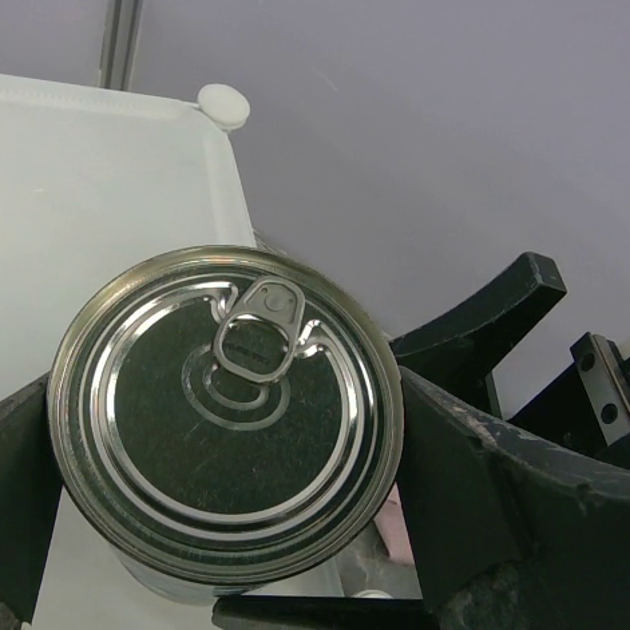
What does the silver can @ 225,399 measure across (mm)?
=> Approx. 74mm.
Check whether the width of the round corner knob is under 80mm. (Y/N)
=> Y.
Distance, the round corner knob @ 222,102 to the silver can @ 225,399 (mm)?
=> Approx. 277mm.
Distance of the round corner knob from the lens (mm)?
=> Approx. 339mm.
